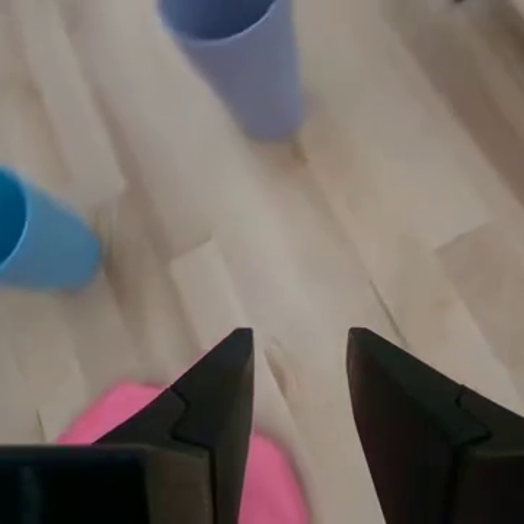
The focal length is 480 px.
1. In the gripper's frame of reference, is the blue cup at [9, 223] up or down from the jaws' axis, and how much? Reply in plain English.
The TCP, moving up or down in the gripper's frame to center on the blue cup at [9, 223], needs to go 1.6 in down.
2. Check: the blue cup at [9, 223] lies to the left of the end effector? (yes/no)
yes
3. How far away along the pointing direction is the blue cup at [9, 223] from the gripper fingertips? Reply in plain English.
Ignoring sideways offset, the blue cup at [9, 223] is ahead of the fingertips along the approach axis by 9.9 in.
